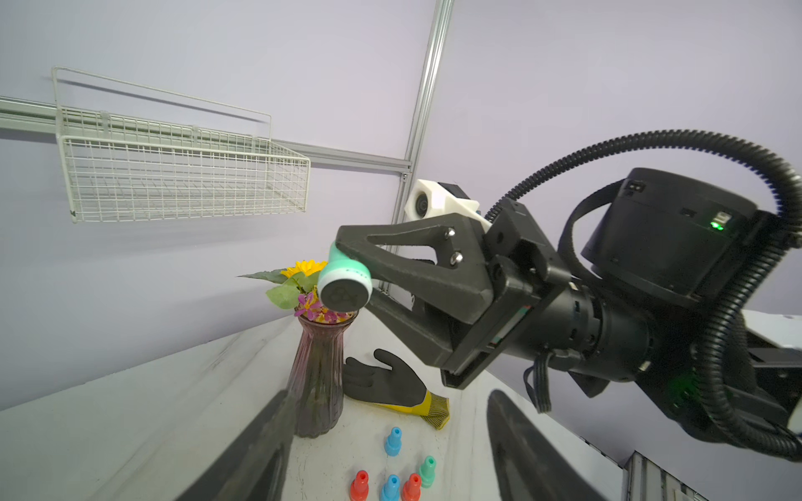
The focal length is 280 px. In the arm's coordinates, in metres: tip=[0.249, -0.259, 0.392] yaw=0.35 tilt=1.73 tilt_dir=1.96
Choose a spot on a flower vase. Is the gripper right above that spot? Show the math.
Flower vase: at (318, 378)
Spot straight below the gripper: below the picture
Offset right in the picture: about -0.065 m
Offset up in the picture: about 0.282 m
Picture right, in the arm's axes = (cos(yaw), sin(yaw)) = (cos(0.35), sin(0.35)) = (0.939, 0.343)
Picture up, in the arm's axes = (-sin(yaw), cos(yaw)) = (-0.343, 0.939)
Move = offset right * picture right + offset up * picture up = -0.065 * (0.939, 0.343) + 0.282 * (-0.343, 0.939) = (-0.158, 0.243) m
New position = tip + move = (0.249, -0.259) + (-0.158, 0.243) = (0.091, -0.016) m
Length of the move = sqrt((-0.158)^2 + 0.243^2) = 0.290 m
Lined up (within 0.02 m)? 0.290 >= 0.02, so no
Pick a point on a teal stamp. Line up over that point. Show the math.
Teal stamp: at (345, 286)
Spot straight below the gripper: below the picture
Offset right in the picture: about -0.028 m
Offset up in the picture: about 0.044 m
Picture right, in the arm's axes = (cos(yaw), sin(yaw)) = (cos(0.35), sin(0.35)) = (0.939, 0.343)
Picture up, in the arm's axes = (-sin(yaw), cos(yaw)) = (-0.343, 0.939)
Move = offset right * picture right + offset up * picture up = -0.028 * (0.939, 0.343) + 0.044 * (-0.343, 0.939) = (-0.041, 0.032) m
New position = tip + move = (0.249, -0.259) + (-0.041, 0.032) = (0.208, -0.227) m
Length of the move = sqrt((-0.041)^2 + 0.032^2) = 0.052 m
Lined up before the move (within 0.02 m)? 0.052 >= 0.02, so no
